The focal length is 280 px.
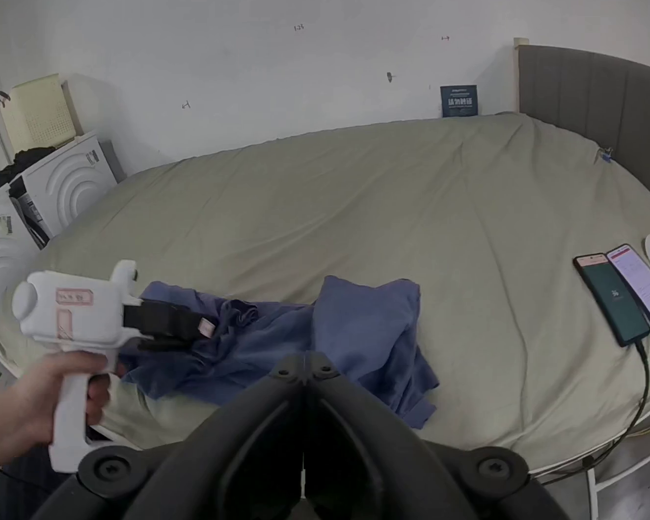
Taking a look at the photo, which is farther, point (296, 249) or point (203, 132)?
point (203, 132)

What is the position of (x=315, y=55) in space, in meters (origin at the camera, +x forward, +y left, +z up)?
(0.961, 0.025, 0.853)

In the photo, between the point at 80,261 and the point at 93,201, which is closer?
the point at 80,261

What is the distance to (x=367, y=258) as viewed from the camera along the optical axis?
426 mm

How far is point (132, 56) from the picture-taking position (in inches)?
36.77

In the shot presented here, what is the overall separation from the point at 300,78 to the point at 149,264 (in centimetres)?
98.6

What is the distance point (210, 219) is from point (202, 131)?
885mm

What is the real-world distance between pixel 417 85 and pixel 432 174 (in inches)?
27.84

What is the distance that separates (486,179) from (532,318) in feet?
1.15

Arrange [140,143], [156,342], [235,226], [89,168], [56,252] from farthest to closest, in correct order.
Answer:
[140,143] → [89,168] → [56,252] → [235,226] → [156,342]

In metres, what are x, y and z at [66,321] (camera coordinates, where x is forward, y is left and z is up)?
(0.166, 0.220, -0.060)

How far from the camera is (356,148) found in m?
0.82

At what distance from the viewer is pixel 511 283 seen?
332mm

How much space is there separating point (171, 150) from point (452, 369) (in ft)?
5.18

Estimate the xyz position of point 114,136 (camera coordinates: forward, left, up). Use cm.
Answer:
(123.6, 125.9, 72.7)

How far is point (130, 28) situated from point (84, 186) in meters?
0.88

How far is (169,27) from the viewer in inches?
33.71

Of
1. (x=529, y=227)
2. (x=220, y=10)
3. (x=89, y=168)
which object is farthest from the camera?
(x=89, y=168)

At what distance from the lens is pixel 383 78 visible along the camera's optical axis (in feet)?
3.29

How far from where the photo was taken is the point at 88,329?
0.18 meters

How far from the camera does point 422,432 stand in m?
0.23

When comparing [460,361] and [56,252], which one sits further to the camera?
[56,252]

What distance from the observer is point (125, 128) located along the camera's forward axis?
120.7 cm
